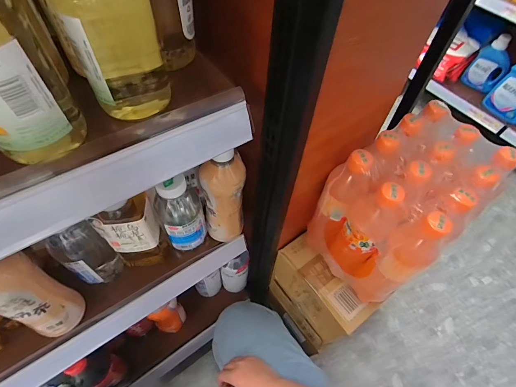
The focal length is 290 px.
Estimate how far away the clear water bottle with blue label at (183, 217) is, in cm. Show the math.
Endpoints: (165, 180), (196, 247)
Real size ≈ 11.5 cm
Apparent size = √((196 - 165)² + (247 - 180)²) = 74 px
Distance = focal length × real size / apparent size = 290 × 11.5 / 74 = 45.1 cm
